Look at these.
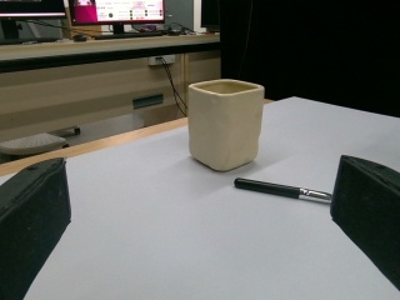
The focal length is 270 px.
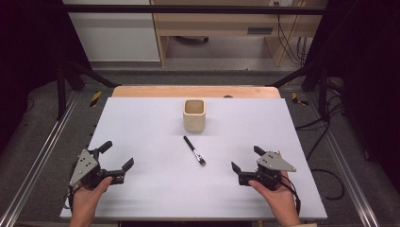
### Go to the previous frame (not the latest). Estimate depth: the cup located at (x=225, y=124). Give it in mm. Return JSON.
{"result_mm": 331}

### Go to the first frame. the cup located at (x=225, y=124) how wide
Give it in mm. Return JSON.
{"result_mm": 96}

